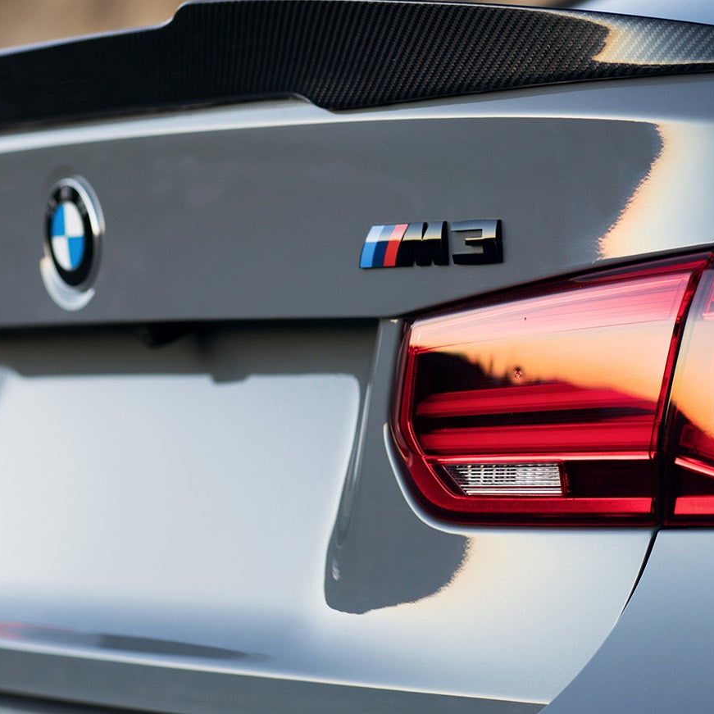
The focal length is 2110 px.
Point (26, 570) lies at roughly 1.38 meters from the camera.
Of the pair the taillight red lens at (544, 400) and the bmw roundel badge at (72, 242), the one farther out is the bmw roundel badge.
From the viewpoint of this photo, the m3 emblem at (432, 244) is 1.15 meters away.
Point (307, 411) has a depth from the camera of 1.24 meters.
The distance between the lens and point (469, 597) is 1.14 meters.
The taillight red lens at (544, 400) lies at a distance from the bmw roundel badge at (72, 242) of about 0.35 meters.
